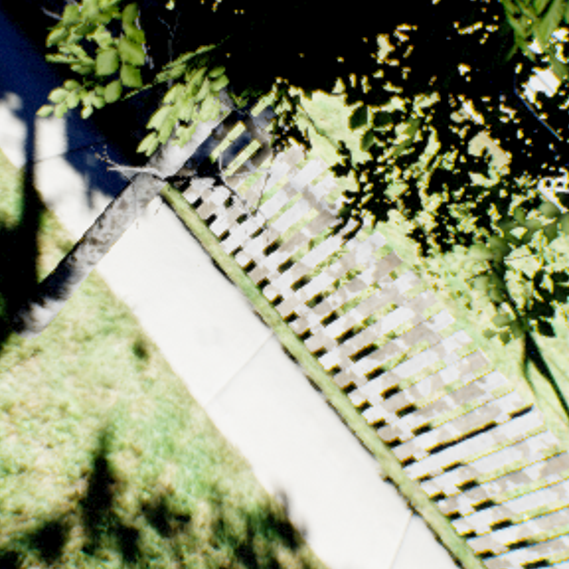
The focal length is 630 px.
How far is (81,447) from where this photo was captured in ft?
12.3

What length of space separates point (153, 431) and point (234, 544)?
85 centimetres

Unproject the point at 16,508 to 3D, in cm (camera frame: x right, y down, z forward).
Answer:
(-142, 116, 331)

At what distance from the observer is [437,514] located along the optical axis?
18.9 feet

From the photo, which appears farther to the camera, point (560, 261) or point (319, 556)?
point (560, 261)

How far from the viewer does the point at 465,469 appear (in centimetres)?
563

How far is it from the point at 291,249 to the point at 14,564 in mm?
3187

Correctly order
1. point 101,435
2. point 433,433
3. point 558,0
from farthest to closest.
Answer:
point 433,433, point 101,435, point 558,0

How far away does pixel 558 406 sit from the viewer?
8.89 m

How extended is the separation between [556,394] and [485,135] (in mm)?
7085

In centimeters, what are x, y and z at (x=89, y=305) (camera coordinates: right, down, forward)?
(-137, 13, 430)

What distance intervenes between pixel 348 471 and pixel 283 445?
669 mm

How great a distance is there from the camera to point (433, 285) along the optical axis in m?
8.34

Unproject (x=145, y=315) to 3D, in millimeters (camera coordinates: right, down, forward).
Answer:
(-1050, 209, 4620)

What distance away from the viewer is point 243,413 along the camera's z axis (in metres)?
4.81

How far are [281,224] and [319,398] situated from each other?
148cm

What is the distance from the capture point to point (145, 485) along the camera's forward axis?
392 cm

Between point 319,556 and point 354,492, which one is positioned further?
point 354,492

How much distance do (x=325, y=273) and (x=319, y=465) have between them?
1505mm

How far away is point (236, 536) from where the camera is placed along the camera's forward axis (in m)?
4.21

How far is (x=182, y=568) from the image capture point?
384cm

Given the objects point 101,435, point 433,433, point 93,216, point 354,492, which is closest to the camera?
point 101,435

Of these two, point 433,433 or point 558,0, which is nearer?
point 558,0
